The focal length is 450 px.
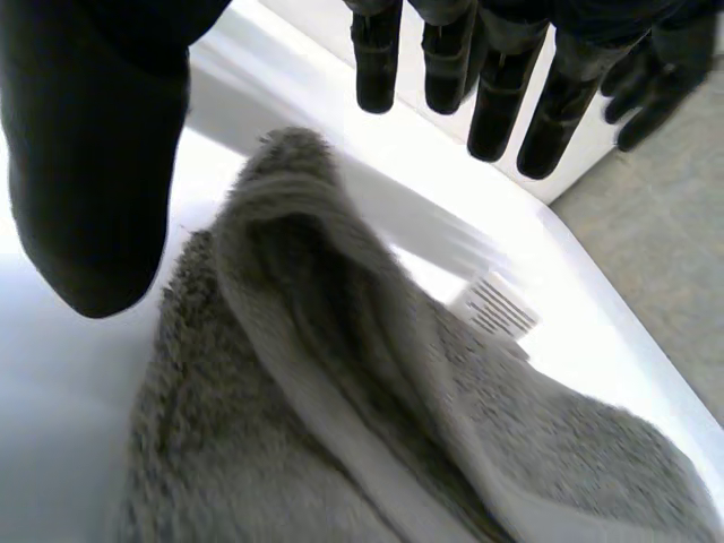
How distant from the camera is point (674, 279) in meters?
0.624

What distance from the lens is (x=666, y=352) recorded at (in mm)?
601

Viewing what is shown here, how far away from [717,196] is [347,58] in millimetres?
545

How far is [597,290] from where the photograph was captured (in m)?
0.582

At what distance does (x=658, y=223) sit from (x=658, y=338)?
0.582 ft

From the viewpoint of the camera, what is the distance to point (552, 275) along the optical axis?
48.1cm

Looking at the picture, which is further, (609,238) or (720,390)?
(609,238)

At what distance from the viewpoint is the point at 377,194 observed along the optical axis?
1.066 feet

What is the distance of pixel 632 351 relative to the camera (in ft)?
1.601

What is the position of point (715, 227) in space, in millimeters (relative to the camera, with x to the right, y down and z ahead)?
(490, -55, 605)

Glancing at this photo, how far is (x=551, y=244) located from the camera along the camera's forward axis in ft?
1.926

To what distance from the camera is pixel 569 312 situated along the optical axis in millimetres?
423

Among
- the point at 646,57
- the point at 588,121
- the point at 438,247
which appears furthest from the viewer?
the point at 588,121

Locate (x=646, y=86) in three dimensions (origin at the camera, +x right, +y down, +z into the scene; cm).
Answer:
(15.7, -9.8, 23.9)

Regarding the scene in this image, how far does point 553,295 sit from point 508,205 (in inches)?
7.67

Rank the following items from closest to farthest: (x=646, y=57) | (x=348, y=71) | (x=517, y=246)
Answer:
(x=646, y=57)
(x=517, y=246)
(x=348, y=71)

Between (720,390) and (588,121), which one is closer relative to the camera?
(720,390)

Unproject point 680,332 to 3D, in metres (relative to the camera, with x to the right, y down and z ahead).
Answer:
(0.436, 0.087, 0.597)

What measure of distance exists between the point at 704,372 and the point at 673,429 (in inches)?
9.43

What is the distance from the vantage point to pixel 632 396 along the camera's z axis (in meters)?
0.375

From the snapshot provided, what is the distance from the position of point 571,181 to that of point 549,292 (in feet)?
1.490

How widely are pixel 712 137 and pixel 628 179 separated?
0.392 feet

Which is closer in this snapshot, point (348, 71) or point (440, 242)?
point (440, 242)
